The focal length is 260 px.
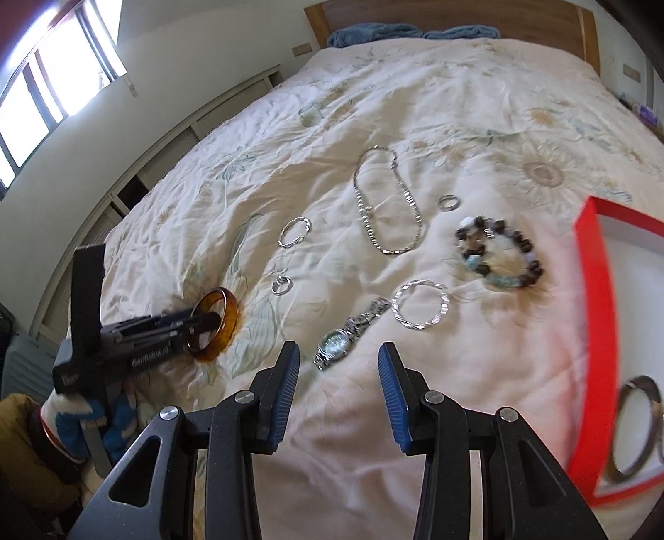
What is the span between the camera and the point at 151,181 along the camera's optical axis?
1.08 meters

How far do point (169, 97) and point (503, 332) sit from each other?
173.4cm

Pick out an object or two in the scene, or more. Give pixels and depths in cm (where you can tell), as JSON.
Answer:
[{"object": "rumpled cream quilt", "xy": [415, 104], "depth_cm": 34.9}, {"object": "chunky beaded bracelet", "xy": [469, 249]}, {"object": "steel watch", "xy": [332, 347], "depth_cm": 18.0}, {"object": "red box", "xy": [598, 312]}, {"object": "dark bangle", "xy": [620, 411]}, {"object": "bright window", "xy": [50, 83]}]

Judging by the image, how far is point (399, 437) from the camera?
0.07 metres

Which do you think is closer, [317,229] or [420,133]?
[317,229]

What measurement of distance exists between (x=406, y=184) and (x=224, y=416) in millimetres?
253

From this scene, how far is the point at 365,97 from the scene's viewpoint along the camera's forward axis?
0.45 meters

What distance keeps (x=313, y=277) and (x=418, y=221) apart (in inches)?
4.13

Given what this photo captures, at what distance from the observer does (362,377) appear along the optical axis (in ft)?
0.49

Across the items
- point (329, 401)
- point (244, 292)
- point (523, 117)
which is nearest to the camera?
point (329, 401)

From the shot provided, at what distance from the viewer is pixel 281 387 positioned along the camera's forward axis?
83mm

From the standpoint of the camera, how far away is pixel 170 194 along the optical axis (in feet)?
1.62

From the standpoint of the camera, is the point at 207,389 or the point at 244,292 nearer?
the point at 207,389

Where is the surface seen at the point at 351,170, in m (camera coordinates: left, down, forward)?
(-0.016, -0.134, 0.284)

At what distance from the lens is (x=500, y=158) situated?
21.3 centimetres

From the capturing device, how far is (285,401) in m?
0.08

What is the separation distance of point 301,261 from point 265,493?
19.1 centimetres

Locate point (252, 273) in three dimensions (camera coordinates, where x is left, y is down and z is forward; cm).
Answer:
(8.4, -1.0, 24.4)
